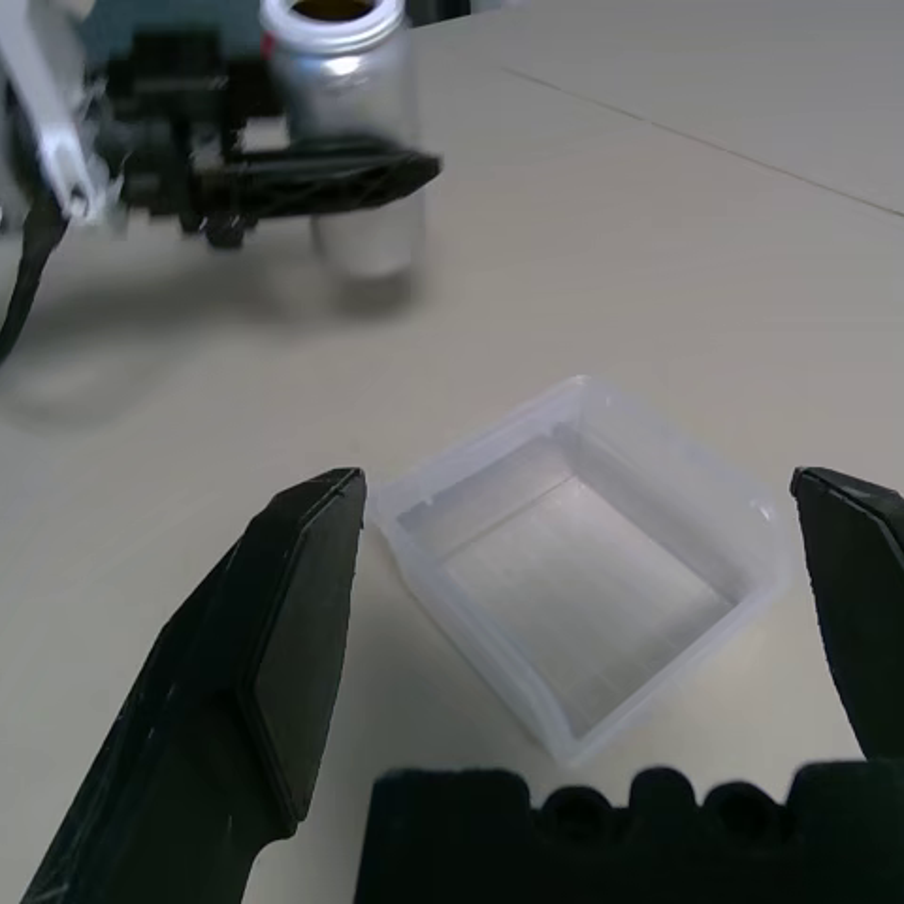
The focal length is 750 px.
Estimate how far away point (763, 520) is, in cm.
28.1
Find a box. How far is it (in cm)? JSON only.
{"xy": [579, 567], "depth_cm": 28.3}
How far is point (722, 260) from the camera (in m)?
0.44
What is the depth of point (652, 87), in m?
0.68
